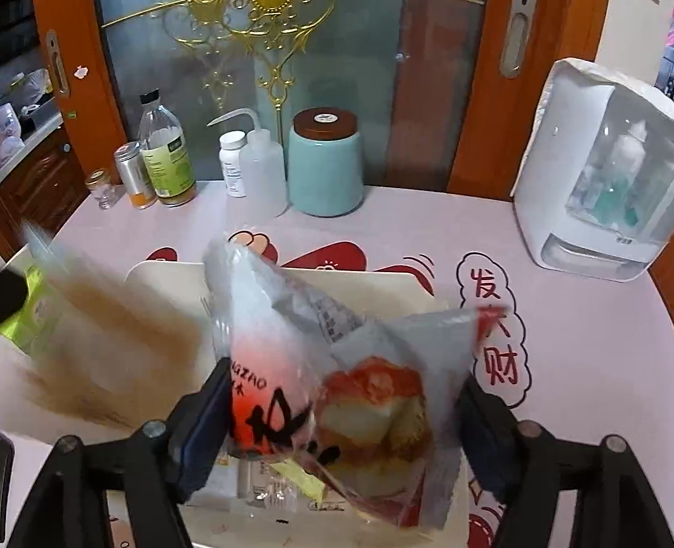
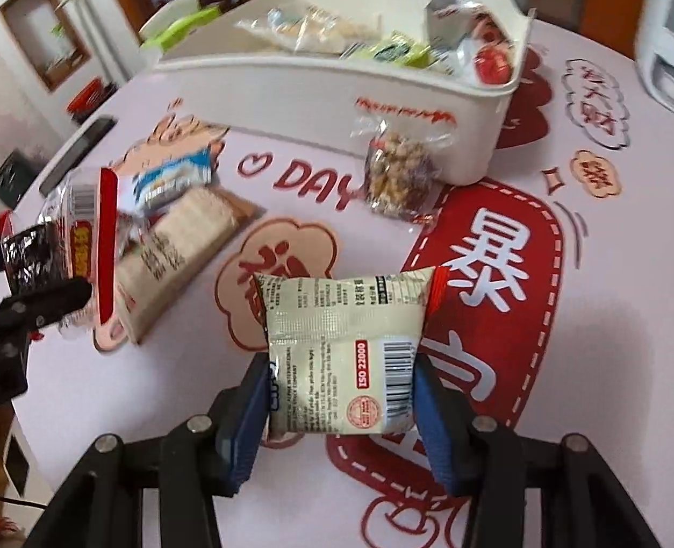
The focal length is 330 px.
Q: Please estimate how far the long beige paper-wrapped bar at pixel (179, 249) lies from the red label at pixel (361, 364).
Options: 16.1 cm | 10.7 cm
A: 16.1 cm
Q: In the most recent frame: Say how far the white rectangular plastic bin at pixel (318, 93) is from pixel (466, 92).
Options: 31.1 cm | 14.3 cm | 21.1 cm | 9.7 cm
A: 9.7 cm
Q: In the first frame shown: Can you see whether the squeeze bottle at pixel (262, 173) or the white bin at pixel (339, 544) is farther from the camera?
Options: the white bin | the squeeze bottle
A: the squeeze bottle
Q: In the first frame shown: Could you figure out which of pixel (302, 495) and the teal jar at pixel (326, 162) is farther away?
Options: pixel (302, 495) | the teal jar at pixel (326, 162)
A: the teal jar at pixel (326, 162)
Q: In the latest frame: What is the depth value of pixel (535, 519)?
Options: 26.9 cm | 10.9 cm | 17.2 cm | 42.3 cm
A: 10.9 cm
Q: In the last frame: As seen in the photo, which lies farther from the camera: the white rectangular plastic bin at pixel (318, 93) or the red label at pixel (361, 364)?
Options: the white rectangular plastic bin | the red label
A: the white rectangular plastic bin
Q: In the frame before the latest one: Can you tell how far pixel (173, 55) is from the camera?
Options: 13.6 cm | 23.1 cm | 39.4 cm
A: 39.4 cm
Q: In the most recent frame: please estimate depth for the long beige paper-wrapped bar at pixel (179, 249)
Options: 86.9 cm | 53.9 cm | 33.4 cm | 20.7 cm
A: 20.7 cm
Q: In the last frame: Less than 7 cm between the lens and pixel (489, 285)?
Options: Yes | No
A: No
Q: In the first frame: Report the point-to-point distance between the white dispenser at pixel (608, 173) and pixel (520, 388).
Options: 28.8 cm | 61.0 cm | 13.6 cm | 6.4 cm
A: 28.8 cm
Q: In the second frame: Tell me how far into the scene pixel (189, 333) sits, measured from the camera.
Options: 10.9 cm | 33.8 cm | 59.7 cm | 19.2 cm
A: 19.2 cm
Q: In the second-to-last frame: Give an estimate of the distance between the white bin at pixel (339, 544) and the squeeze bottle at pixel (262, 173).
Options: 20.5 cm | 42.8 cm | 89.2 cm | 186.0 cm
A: 42.8 cm
